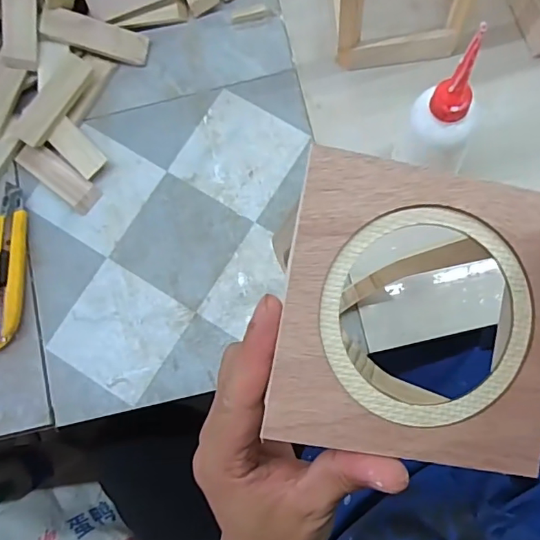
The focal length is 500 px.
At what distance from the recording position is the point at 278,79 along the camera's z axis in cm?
53.7

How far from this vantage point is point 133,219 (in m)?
0.51

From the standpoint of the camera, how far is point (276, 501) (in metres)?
0.23

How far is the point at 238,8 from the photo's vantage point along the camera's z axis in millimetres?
559

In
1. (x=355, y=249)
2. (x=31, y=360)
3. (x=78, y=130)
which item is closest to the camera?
(x=355, y=249)

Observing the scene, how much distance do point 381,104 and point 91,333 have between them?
36.3 centimetres

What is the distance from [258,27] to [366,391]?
46.5cm

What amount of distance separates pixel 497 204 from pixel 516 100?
1.162 feet

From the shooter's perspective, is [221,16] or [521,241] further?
[221,16]

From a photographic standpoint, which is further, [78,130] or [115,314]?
[78,130]

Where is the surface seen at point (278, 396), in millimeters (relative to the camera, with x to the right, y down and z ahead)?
(4, 53, 204)

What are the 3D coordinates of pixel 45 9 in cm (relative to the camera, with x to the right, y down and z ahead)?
(-21.7, -25.0, 52.5)

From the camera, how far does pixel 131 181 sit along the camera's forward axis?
52.0 cm

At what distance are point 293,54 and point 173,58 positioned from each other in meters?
0.12

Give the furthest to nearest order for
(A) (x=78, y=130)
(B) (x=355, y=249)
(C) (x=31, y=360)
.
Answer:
(A) (x=78, y=130)
(C) (x=31, y=360)
(B) (x=355, y=249)

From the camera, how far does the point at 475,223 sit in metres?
0.22

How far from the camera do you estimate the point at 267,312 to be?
20.6 centimetres

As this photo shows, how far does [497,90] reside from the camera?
1.660ft

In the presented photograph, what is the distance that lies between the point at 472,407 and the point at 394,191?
100mm

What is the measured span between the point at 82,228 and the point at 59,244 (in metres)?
0.03

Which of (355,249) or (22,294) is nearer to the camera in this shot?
(355,249)

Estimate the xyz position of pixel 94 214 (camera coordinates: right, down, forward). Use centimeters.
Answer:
(-17.3, -5.3, 50.9)

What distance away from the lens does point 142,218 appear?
50.7 cm
